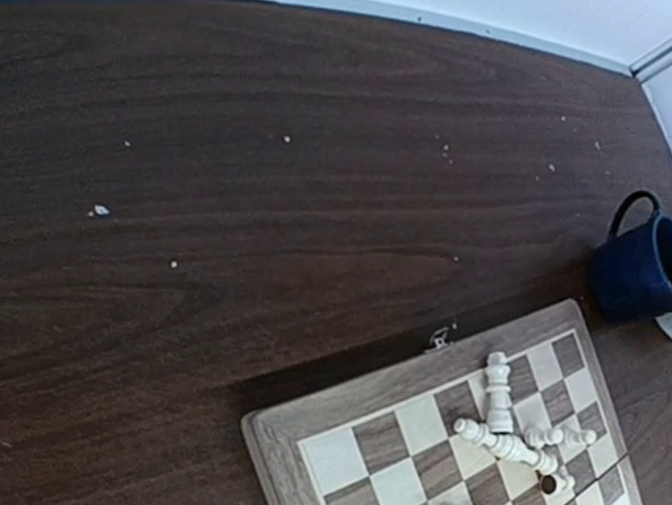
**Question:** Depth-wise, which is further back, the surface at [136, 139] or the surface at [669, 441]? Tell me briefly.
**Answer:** Farther: the surface at [669, 441]

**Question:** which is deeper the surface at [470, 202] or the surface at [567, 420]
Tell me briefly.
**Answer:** The surface at [470, 202], it's more distant.

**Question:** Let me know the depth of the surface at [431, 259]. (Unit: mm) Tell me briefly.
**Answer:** It's roughly 388 millimeters from the lens.

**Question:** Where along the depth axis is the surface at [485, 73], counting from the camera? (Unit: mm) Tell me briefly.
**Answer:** That's 506 millimeters.

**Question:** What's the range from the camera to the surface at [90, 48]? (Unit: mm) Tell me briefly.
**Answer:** Somewhere near 325 millimeters.

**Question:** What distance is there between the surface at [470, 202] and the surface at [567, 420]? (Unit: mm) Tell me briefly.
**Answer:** Straight line: 191 millimeters.

